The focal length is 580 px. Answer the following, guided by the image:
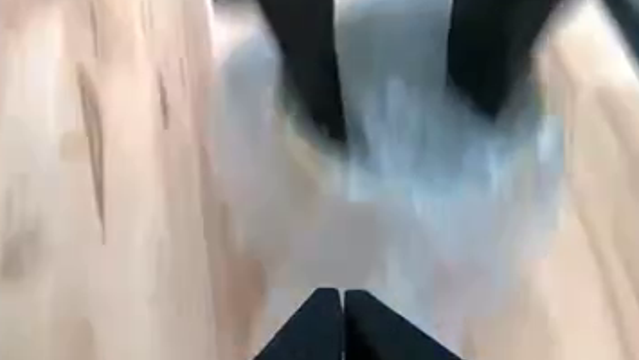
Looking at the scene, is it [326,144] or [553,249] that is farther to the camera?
[553,249]

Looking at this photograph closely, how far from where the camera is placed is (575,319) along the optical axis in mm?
249

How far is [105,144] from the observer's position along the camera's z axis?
301 millimetres

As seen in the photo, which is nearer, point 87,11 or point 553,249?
point 553,249

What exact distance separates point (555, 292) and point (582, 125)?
97mm

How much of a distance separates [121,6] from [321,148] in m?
0.236

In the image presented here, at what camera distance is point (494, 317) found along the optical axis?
9.83 inches

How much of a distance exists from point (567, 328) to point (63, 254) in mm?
227

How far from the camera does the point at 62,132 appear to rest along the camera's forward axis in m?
0.305

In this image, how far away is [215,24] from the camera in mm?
346

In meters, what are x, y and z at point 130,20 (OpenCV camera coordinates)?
(-0.113, -0.094, 0.348)

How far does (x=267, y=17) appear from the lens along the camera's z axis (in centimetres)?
15.8

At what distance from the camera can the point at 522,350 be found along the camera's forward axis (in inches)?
9.50

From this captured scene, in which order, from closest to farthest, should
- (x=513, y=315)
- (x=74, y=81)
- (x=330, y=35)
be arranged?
(x=330, y=35)
(x=513, y=315)
(x=74, y=81)

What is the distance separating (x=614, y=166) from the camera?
0.292 meters

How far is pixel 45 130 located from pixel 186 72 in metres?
0.081

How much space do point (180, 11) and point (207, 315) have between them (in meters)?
0.192

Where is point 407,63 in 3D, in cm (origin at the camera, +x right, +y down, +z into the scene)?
(2.7, -3.6, 18.6)

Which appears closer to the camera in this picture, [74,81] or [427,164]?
[427,164]

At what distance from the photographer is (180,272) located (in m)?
0.262

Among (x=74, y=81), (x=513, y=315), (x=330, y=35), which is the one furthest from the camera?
(x=74, y=81)

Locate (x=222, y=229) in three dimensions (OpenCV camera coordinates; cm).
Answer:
(-4.6, 2.4, 27.3)
